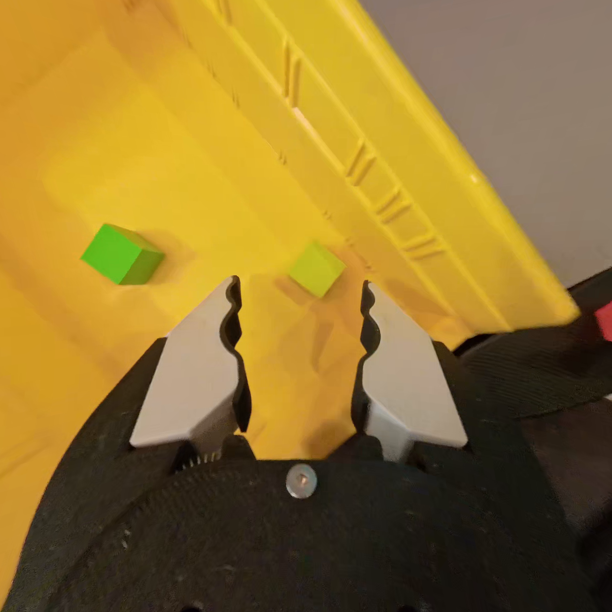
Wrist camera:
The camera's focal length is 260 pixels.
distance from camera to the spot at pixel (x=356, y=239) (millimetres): 163
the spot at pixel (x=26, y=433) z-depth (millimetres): 122
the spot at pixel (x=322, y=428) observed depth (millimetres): 150
